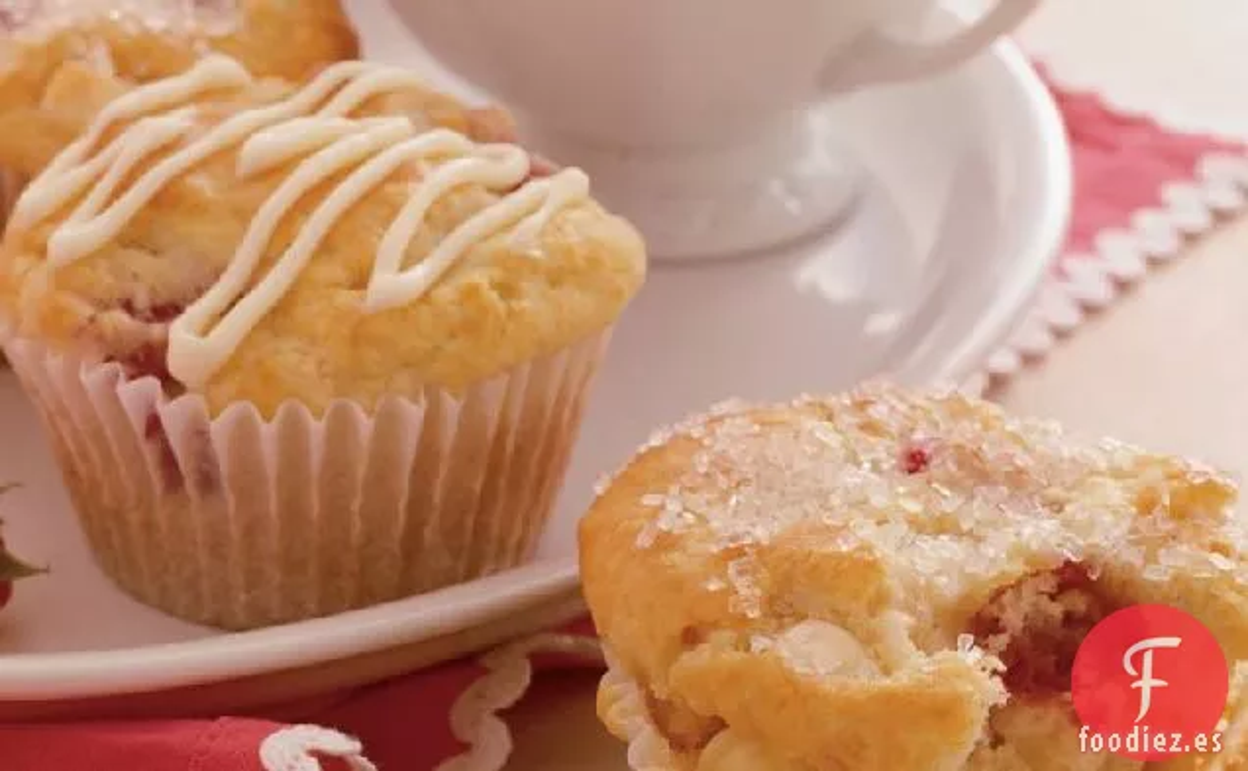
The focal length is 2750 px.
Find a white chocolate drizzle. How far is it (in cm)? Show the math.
Location: (312, 165)
Opposite edges: (18, 201), (587, 185)
Apparent span = sqrt((587 - 18)**2 + (201 - 185)**2) = 569 px
True span ~ 6.5 cm
Depth = focal length * true span / apparent span = 2750 * 6.5 / 569 = 31.4 cm
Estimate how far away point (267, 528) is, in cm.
31.4
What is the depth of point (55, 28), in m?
0.353
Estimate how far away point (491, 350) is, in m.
0.302
